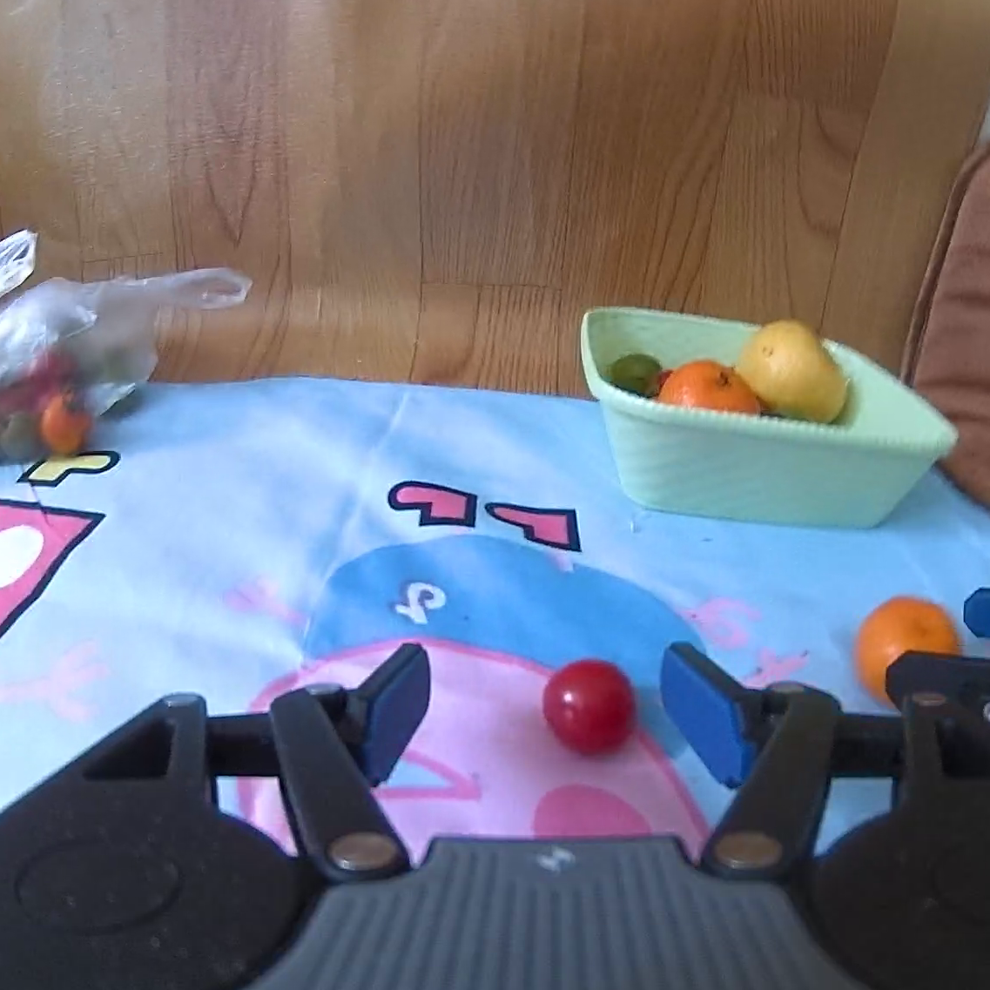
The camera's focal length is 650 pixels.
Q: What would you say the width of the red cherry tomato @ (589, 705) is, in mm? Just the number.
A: 25
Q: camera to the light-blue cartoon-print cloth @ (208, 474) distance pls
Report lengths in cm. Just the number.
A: 26.5
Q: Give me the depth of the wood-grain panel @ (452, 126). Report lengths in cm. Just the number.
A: 32.4
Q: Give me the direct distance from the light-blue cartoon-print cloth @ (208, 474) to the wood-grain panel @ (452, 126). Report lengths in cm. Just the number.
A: 23.3
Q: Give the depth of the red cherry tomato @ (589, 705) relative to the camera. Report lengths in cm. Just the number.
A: 16.2
